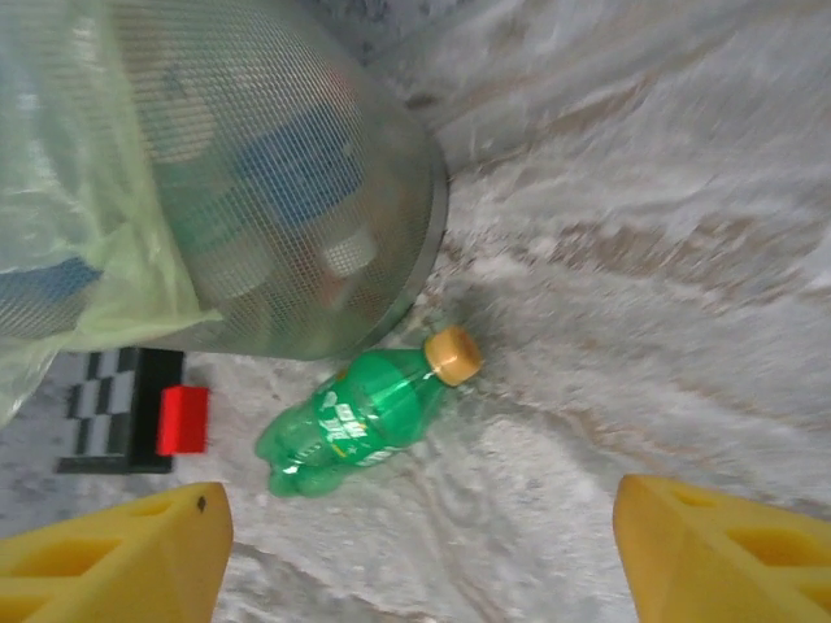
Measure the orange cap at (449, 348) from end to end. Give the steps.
Physical span ≈ 2.8 cm
Edges: (439, 332), (467, 378)
Apparent span = √((467 − 439)² + (378 − 332)²) = 54 px
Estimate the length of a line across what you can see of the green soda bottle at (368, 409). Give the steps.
Physical span ≈ 5.6 cm
Edges: (344, 368), (393, 452)
Apparent span = √((393 − 344)² + (452 − 368)²) = 97 px
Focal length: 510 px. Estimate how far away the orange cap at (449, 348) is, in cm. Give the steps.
Depth = focal length × physical span / apparent span = 510 × 2.8 / 54 = 26.4 cm
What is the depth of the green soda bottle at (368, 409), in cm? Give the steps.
Depth = focal length × physical span / apparent span = 510 × 5.6 / 97 = 29.4 cm
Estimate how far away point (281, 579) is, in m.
0.37
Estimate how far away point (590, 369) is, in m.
0.27
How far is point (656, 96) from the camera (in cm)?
27.4
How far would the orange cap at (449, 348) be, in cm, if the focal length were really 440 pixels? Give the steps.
Depth = focal length × physical span / apparent span = 440 × 2.8 / 54 = 22.8 cm
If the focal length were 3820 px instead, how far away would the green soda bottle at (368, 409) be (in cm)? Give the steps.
Depth = focal length × physical span / apparent span = 3820 × 5.6 / 97 = 220.5 cm
